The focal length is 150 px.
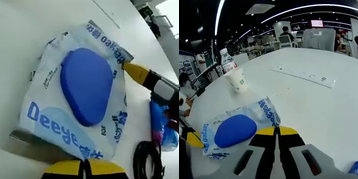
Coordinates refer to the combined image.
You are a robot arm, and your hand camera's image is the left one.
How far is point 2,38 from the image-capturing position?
0.393 ft

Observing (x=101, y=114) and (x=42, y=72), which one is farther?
(x=101, y=114)

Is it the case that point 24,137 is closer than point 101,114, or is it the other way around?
point 24,137

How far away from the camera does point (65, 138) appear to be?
11.6cm

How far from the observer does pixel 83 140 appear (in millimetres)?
132

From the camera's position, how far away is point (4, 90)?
0.110 meters

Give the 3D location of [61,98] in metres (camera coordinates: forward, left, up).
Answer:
(0.140, 0.026, -0.008)

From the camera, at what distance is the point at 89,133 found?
14.5cm

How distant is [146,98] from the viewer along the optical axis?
0.302m

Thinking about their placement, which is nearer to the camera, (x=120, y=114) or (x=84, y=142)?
(x=84, y=142)

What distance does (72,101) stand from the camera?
0.141 m

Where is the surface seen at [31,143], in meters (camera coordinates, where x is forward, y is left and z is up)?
(0.110, 0.048, -0.044)

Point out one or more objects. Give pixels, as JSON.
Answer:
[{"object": "small blue packet", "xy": [161, 125]}, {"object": "coiled black cable", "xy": [148, 165]}]

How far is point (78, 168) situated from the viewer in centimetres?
9.0

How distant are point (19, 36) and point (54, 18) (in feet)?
0.214

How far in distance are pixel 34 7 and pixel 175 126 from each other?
0.290 metres

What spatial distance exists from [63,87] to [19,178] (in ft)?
0.308

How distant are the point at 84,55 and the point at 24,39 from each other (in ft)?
0.246
